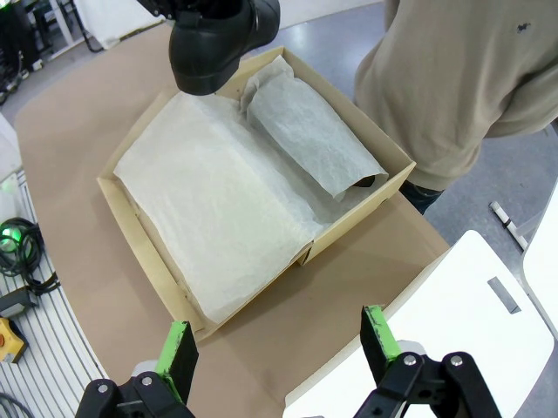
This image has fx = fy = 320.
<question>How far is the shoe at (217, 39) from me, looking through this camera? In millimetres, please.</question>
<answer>Around 297 mm.</answer>
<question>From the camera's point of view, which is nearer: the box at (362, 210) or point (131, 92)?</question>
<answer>The box at (362, 210).</answer>
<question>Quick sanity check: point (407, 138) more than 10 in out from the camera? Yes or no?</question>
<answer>Yes.</answer>
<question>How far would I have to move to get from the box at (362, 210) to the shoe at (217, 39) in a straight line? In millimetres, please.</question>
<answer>Around 297 mm.</answer>
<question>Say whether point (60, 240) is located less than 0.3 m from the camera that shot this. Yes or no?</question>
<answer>No.</answer>
